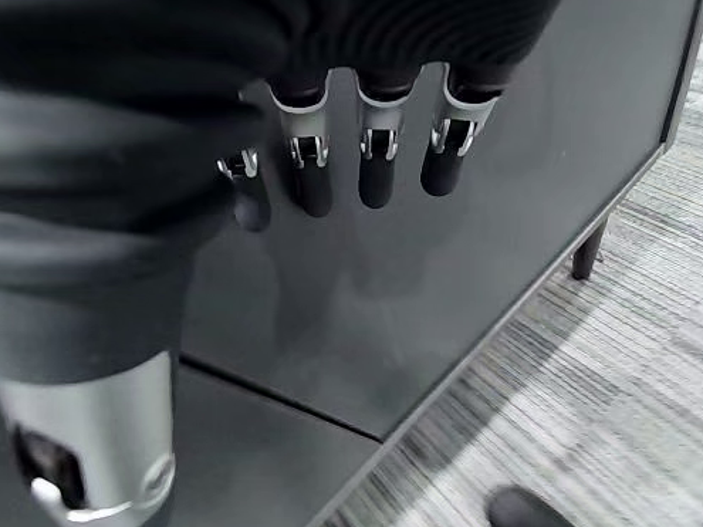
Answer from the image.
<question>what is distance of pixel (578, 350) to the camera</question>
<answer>About 61.4 centimeters</answer>
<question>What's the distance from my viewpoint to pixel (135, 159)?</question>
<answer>About 5.2 centimeters</answer>
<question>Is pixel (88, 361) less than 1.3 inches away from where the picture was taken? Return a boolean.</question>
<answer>False</answer>
